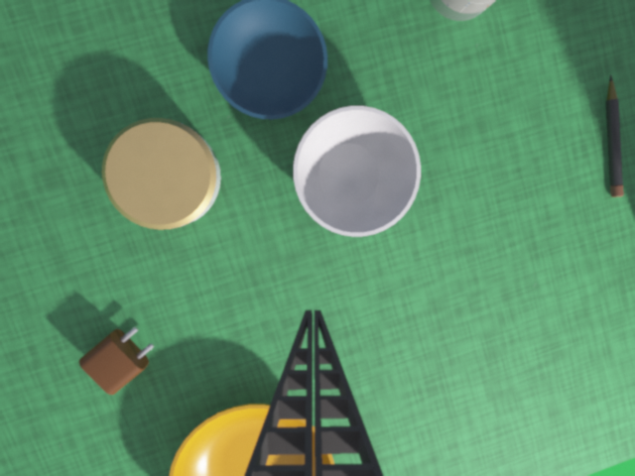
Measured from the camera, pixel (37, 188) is 34 centimeters away.
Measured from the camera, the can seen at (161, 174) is 32 centimeters away.
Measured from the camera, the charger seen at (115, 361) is 34 centimeters away.
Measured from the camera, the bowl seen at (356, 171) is 36 centimeters away.
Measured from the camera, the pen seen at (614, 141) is 38 centimeters away.
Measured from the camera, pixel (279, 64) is 35 centimeters away.
